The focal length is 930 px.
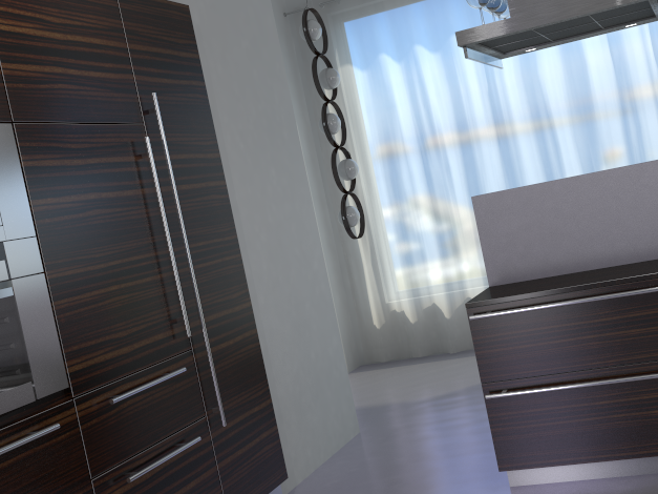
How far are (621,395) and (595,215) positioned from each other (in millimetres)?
875

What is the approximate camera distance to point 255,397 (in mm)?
4570

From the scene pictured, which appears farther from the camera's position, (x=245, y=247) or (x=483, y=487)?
(x=245, y=247)

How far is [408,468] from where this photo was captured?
15.7ft

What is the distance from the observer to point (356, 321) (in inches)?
318

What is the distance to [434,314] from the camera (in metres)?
7.76

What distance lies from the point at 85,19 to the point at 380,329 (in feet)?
15.0

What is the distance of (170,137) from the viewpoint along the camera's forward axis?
14.1 ft

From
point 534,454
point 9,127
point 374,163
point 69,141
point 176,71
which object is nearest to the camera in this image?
point 9,127

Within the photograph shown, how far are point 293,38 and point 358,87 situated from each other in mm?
761

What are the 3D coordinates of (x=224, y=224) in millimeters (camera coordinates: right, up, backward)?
(-506, 110, -4580)

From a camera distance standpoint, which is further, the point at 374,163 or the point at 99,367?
the point at 374,163

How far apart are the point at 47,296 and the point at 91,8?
49.9 inches

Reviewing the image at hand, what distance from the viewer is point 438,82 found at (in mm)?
7460

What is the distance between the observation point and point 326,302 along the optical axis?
565 centimetres

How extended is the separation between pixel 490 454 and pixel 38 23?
2.90 metres

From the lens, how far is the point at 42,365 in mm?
3309

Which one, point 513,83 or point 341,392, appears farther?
point 513,83

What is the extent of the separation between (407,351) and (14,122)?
4.99 metres

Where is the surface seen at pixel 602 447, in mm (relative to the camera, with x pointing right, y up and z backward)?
(1164, -852, -3893)

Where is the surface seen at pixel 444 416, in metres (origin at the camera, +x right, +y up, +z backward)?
(0.71, -1.04, -5.67)

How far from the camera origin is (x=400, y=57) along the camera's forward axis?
7540mm

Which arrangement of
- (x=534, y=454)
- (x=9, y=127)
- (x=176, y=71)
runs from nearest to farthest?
(x=9, y=127)
(x=534, y=454)
(x=176, y=71)
